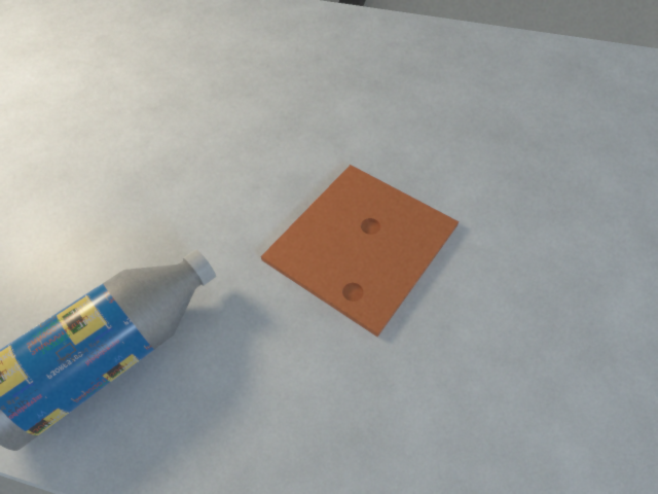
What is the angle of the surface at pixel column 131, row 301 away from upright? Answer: About 71 degrees.
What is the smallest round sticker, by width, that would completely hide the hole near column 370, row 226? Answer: About 2.0 centimetres.
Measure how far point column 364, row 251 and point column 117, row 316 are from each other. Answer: About 22.1 centimetres.
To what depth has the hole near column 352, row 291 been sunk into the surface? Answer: About 0.5 centimetres.
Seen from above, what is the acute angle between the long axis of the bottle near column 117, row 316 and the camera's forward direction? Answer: About 47 degrees.
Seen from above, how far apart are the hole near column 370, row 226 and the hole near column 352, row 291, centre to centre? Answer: About 7.7 centimetres.
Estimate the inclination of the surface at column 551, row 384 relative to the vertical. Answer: About 90 degrees.
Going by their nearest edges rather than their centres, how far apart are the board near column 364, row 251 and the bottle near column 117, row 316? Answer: About 5.0 centimetres.
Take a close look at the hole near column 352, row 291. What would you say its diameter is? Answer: About 1.9 centimetres.
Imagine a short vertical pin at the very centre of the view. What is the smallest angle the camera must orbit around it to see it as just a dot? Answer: About 34 degrees.
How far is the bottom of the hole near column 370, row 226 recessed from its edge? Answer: About 0.5 centimetres.
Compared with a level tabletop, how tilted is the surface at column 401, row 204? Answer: About 0 degrees.
